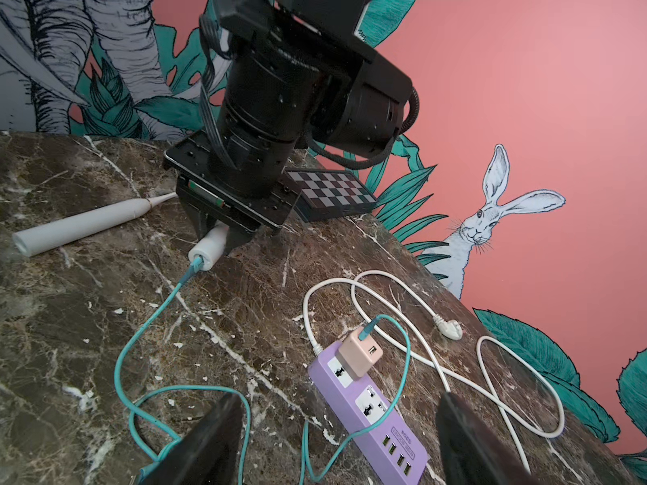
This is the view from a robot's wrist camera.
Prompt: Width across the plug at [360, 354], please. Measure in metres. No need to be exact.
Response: 0.05 m

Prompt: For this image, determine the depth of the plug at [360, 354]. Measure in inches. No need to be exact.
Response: 12 in

